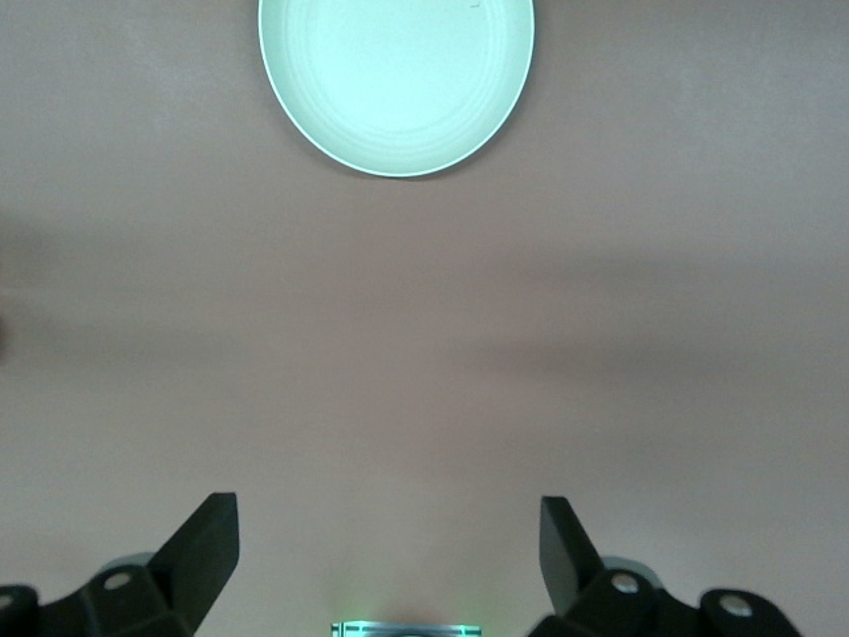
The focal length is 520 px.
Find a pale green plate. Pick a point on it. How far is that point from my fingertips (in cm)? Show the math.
Where the fingertips would meet: pixel (394, 507), depth ≈ 16.4 cm
Pale green plate: pixel (399, 86), depth ≈ 44.8 cm
Forward = object depth - fingertip depth = 44.8 - 16.4 = 28.4 cm
Right of the fingertips ≈ -1.4 cm
Down from the fingertips ≈ -26.5 cm
Total distance = sqrt(forward^2 + right^2 + down^2) = sqrt(28.4^2 + (-1.4)^2 + (-26.5)^2) = 38.9 cm
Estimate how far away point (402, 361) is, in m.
0.536
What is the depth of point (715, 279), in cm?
51.1
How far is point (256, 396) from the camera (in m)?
0.548
